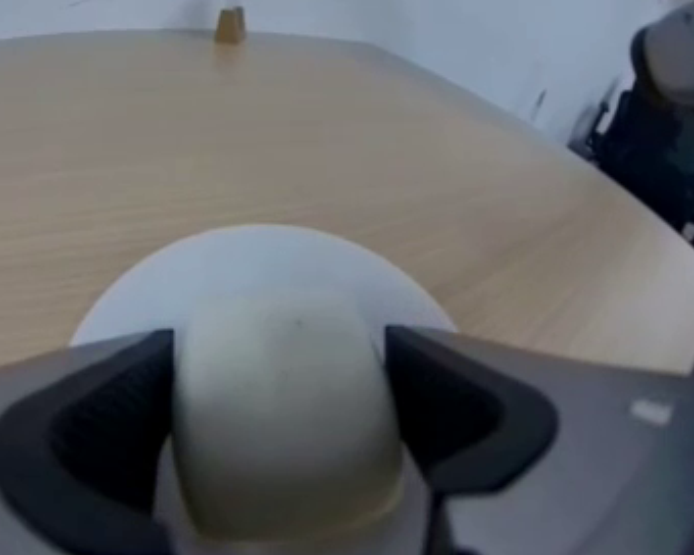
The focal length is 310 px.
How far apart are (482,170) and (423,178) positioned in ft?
0.289

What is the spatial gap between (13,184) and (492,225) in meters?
0.334

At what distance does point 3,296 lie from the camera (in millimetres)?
85

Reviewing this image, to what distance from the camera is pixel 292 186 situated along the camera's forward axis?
193 millimetres

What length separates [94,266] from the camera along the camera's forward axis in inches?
4.44

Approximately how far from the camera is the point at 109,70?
22.6 cm

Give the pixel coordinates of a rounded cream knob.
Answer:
[284,396]

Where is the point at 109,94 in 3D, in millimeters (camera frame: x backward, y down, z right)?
(-195, -162, -220)

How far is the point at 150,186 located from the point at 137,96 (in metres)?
0.147

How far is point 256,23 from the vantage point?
471 millimetres

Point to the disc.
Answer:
(260, 266)

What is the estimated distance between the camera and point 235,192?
17.2cm

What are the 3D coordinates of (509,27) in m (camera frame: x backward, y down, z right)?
(-0.924, -0.891, 0.699)

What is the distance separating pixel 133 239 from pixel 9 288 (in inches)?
2.53

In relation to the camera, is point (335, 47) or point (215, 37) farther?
point (335, 47)

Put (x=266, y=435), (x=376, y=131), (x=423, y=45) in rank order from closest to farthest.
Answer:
(x=266, y=435), (x=376, y=131), (x=423, y=45)

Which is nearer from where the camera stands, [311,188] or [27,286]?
[27,286]

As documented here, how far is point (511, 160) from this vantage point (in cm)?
33.8

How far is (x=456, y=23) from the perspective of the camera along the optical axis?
0.770 meters
